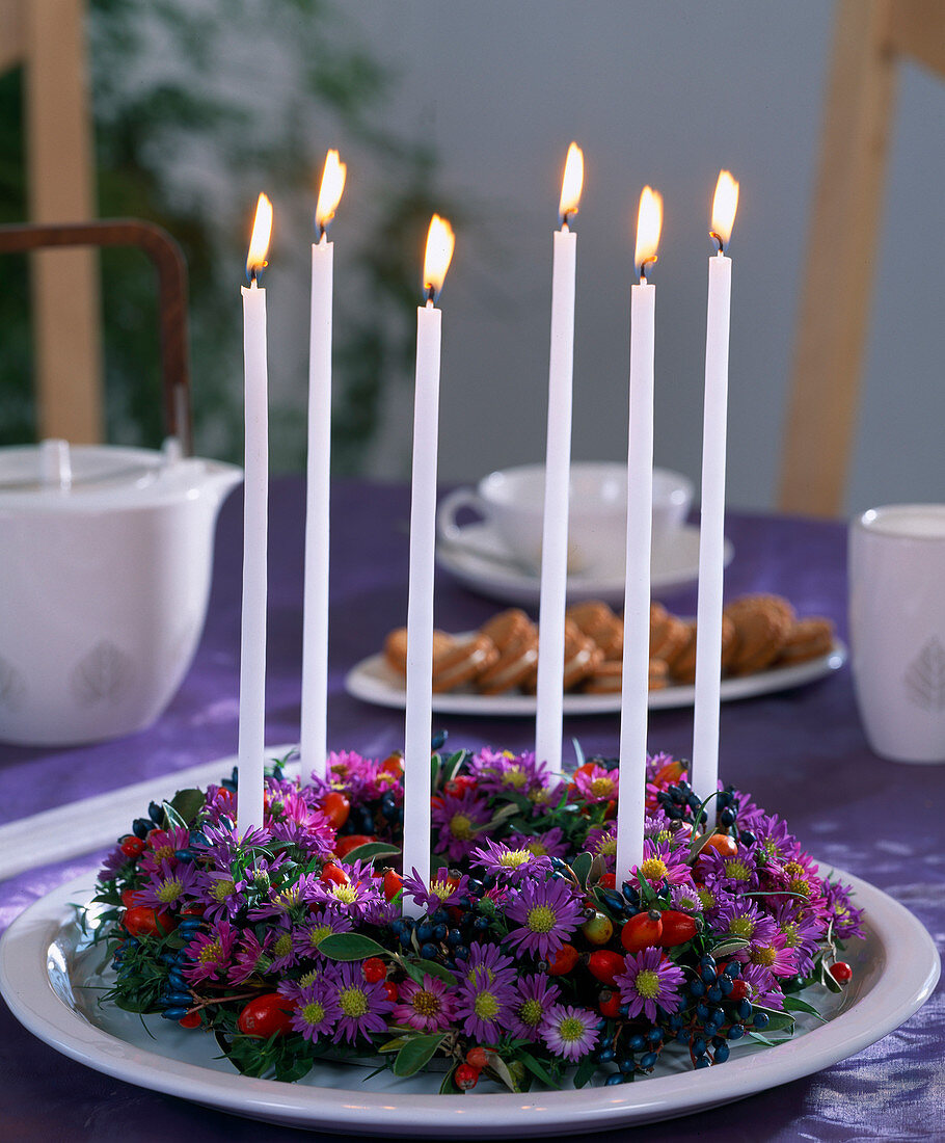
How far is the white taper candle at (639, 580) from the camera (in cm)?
111.3
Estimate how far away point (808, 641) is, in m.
1.779
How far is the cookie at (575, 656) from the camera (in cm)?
167.1
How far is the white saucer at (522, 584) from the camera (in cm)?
211.4
